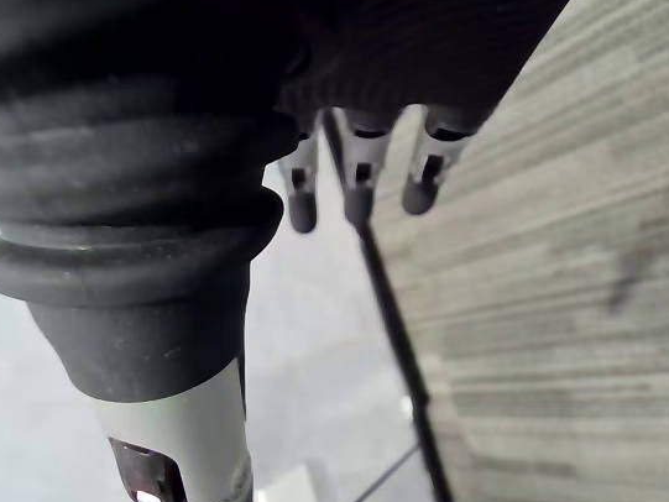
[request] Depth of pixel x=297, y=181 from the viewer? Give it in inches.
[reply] 6.5 inches
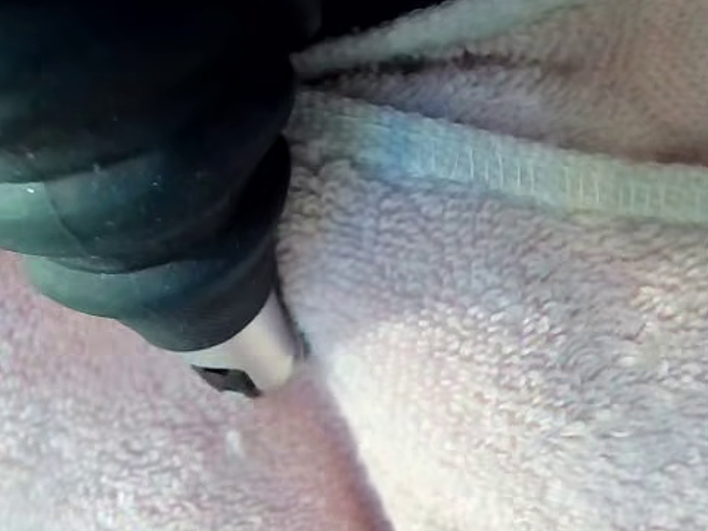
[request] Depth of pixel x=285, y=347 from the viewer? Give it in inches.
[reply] 3.0 inches
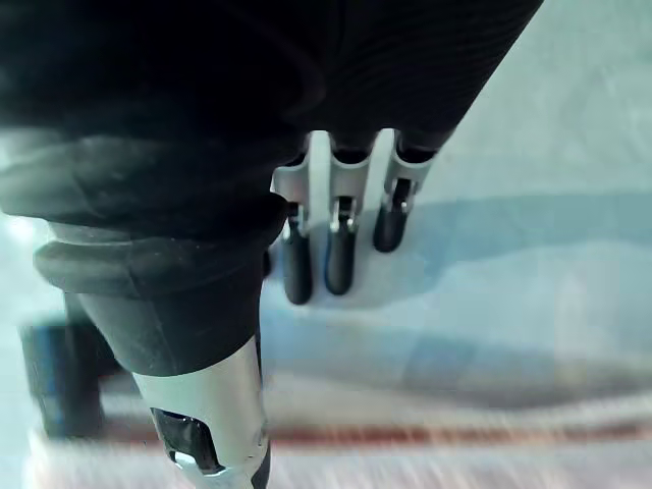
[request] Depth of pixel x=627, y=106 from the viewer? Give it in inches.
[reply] 5.2 inches
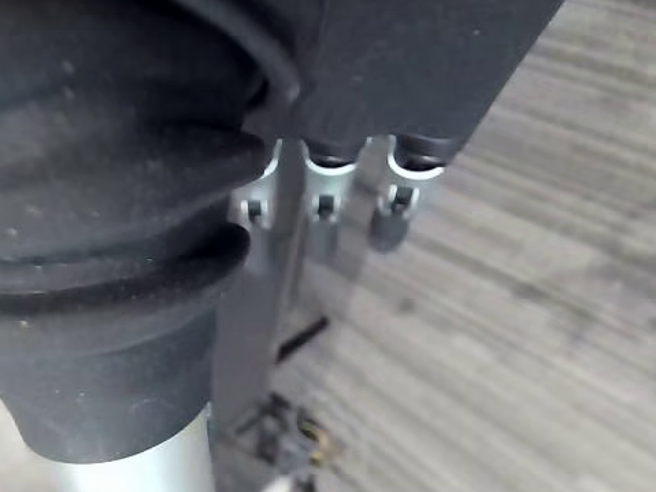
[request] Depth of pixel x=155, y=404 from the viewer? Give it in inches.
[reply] 2.4 inches
